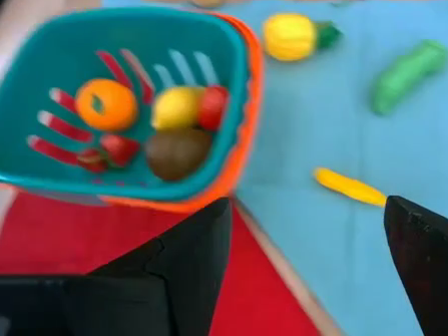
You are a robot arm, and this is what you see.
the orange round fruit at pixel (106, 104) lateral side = Left
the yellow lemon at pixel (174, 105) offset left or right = Left: 103 mm
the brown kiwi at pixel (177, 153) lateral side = Left
